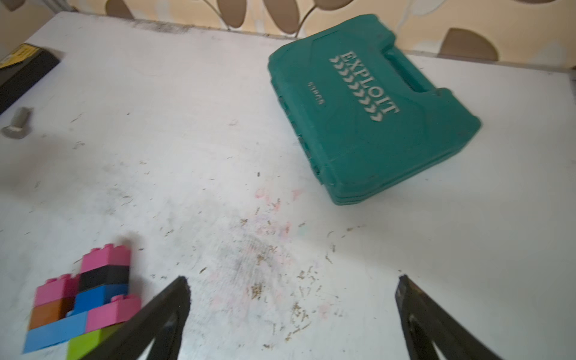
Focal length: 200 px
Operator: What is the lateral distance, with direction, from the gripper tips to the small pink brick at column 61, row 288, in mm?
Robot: left: 266mm
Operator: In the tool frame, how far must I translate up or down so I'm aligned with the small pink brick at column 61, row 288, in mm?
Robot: down: 121mm
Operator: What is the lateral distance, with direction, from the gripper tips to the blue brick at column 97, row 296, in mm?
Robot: left: 217mm
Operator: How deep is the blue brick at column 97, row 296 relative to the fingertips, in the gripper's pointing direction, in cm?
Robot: 7.8cm
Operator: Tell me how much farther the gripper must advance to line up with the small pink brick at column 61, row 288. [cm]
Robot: 8.7cm
